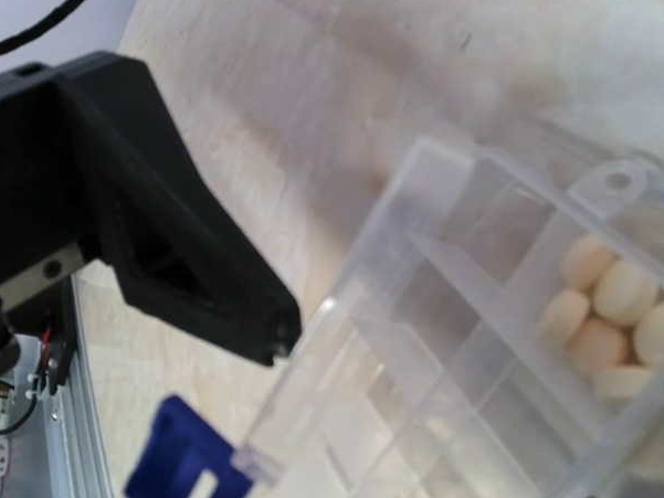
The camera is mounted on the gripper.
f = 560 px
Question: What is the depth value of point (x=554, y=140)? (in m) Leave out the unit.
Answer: 0.121

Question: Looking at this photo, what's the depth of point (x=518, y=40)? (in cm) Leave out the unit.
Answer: 13.5

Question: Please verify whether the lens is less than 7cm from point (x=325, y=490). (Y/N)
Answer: N.

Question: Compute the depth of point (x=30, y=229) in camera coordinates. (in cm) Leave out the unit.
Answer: 13.3

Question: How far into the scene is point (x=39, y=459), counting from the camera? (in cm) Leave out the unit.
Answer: 52.8

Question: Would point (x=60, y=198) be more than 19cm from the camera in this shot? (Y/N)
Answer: N.

